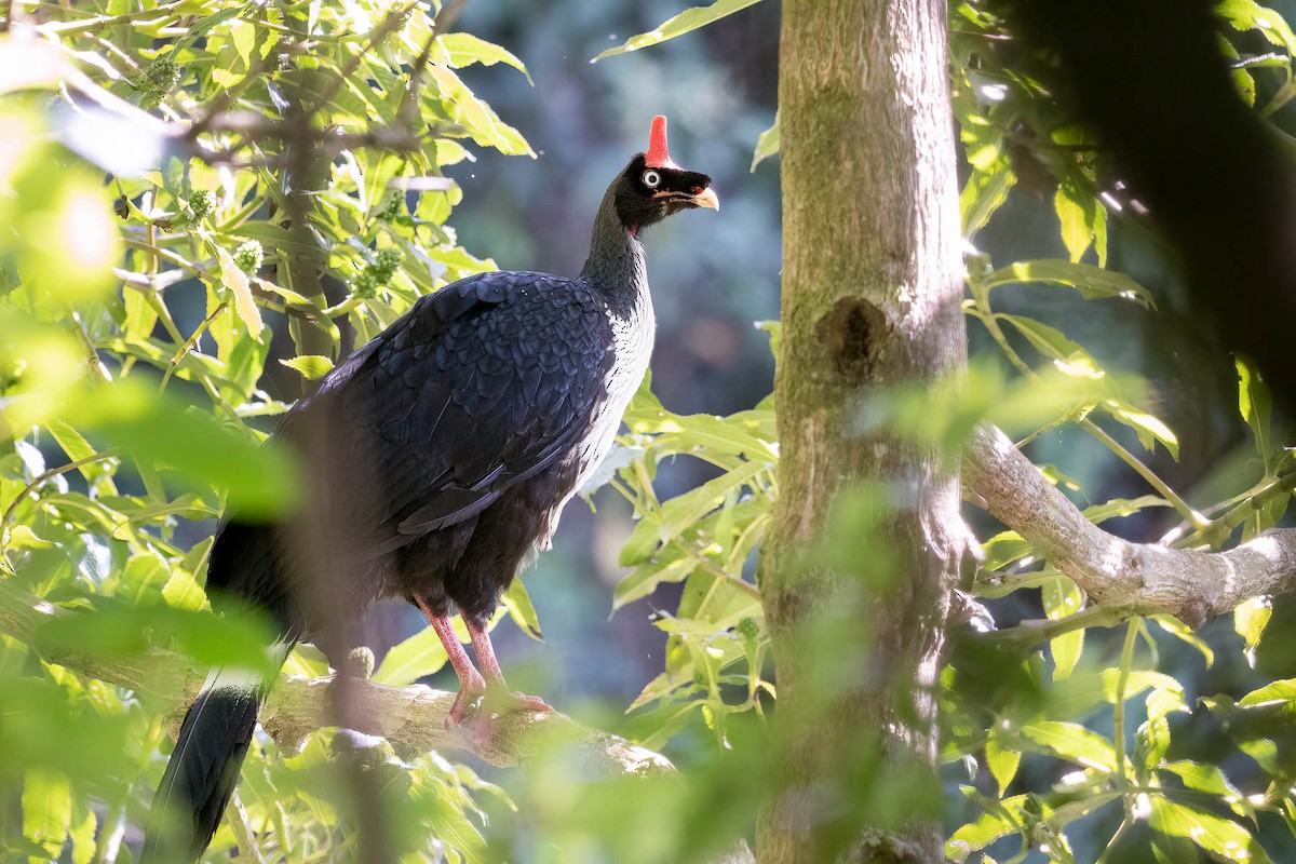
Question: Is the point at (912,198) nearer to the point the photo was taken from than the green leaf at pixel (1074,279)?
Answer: yes

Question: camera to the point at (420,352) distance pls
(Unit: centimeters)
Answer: 214.5 cm

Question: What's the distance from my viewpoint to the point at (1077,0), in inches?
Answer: 38.3 in

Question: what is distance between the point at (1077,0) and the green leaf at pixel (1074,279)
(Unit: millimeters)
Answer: 748 mm

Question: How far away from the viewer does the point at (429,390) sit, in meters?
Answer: 2.119 m

